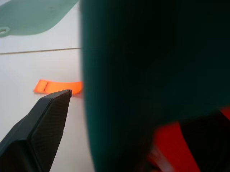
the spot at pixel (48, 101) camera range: 6.9 centimetres
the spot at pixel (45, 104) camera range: 6.7 centimetres
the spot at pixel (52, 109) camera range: 6.6 centimetres
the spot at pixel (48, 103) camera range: 6.7 centimetres
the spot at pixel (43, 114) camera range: 6.0 centimetres
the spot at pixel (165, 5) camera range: 8.8 centimetres
